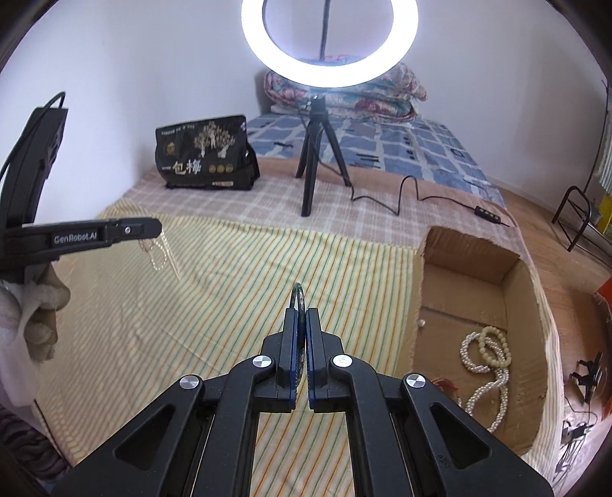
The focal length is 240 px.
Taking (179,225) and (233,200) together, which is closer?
(179,225)

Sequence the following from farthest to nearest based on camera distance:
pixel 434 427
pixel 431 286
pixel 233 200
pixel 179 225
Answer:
pixel 233 200
pixel 179 225
pixel 431 286
pixel 434 427

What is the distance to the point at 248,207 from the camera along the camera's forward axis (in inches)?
15.98

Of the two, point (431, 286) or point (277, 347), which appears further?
point (431, 286)

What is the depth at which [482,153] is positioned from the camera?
1152 millimetres

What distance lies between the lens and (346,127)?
2.730 ft

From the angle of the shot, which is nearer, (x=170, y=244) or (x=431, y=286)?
(x=431, y=286)

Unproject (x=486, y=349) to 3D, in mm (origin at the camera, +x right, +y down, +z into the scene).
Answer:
(222, 114, 200)

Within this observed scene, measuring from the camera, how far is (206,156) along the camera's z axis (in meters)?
0.422

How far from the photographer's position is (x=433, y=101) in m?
1.077

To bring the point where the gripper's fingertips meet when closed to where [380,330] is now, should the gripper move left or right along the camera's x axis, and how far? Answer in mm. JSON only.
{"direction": "right", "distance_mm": 85}

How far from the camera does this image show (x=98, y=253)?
1.071 ft

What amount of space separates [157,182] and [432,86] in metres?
1.544

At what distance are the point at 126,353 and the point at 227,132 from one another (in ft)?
1.325

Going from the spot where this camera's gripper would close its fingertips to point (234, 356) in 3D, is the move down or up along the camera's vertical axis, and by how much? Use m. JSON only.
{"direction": "down", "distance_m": 0.069}

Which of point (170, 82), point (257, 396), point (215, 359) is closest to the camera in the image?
point (257, 396)

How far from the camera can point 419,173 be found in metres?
0.551

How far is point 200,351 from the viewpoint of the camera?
8.82 inches

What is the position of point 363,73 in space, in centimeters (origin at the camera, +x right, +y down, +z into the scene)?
(8.8, -25.5, 25.1)

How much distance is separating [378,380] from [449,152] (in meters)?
0.967

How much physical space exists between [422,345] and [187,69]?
907mm

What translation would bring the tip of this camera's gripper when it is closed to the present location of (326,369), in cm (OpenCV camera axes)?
(0.8, 0.4, -5.3)

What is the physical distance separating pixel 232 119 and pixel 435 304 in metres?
0.444

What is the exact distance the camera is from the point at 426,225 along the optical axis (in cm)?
36.9

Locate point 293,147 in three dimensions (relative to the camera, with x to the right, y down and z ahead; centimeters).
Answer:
(-2.3, -30.9, 63.2)

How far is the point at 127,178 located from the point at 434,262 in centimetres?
71.1

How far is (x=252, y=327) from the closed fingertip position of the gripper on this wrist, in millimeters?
136
